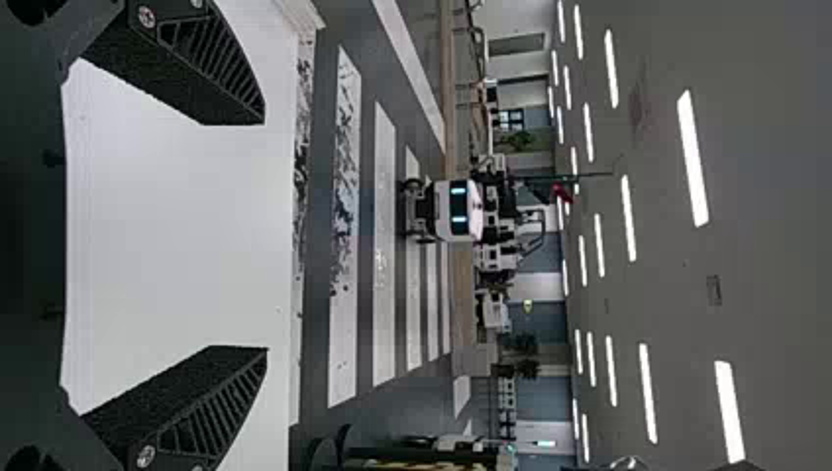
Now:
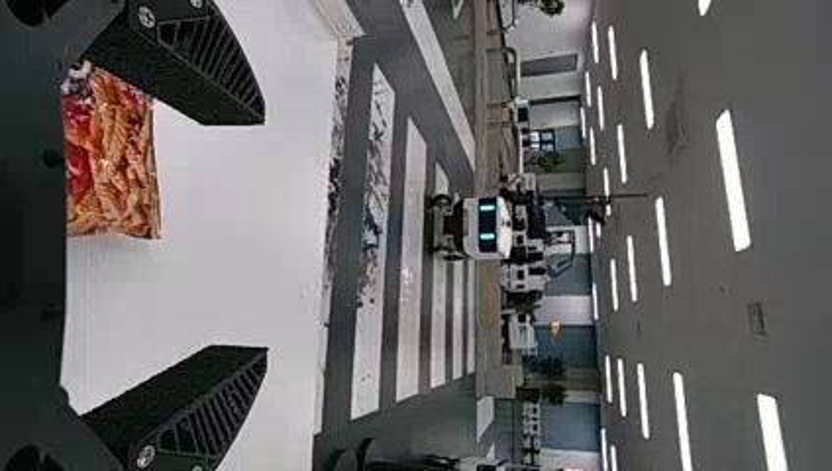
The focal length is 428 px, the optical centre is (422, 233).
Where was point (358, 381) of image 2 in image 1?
[334, 369]
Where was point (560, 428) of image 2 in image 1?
[533, 401]
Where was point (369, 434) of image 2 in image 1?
[348, 421]
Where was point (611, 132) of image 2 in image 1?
[578, 111]
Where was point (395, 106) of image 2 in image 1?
[362, 91]
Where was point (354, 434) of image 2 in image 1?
[332, 422]
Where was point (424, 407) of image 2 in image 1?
[402, 390]
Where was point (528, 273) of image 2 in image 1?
[500, 253]
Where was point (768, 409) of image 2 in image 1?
[723, 373]
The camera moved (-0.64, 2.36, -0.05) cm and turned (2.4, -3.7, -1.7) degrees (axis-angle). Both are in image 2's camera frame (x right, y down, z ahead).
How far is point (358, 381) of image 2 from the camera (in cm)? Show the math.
Same point in image 1: (334, 369)
Lens distortion: small
With the camera's turn undone = (334, 369) rotated by (-2.4, 3.7, 1.7) degrees = (357, 385)
Parallax in y = 385 - 381 = 4 px, too small to triangulate
Depth by eye ~ 245.9 cm
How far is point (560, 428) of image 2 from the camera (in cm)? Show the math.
Same point in image 1: (533, 401)
Lens distortion: small
With the camera's turn undone = (533, 401) rotated by (-2.4, 3.7, 1.7) degrees = (560, 429)
Parallax in y = 429 - 428 = 1 px, too small to triangulate
Depth by eye ~ 1361.4 cm
